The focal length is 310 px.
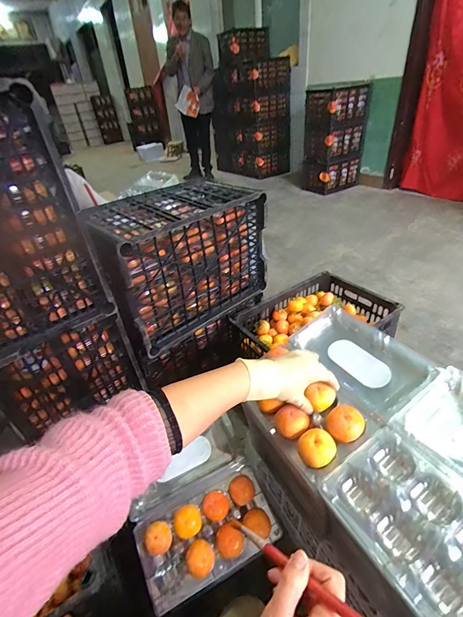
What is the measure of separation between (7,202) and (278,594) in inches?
29.90

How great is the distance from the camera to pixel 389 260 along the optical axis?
209.9 centimetres

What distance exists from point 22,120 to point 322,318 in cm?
69.9

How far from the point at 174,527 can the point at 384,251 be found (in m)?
2.235

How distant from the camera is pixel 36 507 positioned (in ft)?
0.733

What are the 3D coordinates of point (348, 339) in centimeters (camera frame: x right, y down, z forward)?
(25.4, 6.7, 67.5)

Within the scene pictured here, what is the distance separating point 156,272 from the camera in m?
0.812

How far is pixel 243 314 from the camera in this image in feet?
3.730

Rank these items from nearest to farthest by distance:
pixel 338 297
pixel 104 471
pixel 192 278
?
pixel 104 471 → pixel 192 278 → pixel 338 297

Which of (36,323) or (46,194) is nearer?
(46,194)

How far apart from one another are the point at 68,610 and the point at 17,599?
431mm

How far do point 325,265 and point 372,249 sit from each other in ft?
1.882

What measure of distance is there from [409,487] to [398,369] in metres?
0.229

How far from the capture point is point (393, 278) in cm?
187.0

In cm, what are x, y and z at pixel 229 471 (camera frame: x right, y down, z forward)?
(-0.4, 35.9, 68.4)

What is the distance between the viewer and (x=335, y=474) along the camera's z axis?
46.0 cm

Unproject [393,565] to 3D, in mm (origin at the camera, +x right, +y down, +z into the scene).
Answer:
(192, 305, 370)

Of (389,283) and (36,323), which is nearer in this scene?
(36,323)

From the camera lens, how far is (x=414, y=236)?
248.2 centimetres

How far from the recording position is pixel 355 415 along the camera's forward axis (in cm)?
49.5

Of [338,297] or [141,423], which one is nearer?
[141,423]

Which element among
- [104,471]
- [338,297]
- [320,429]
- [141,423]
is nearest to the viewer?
[104,471]

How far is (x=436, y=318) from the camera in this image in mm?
1520
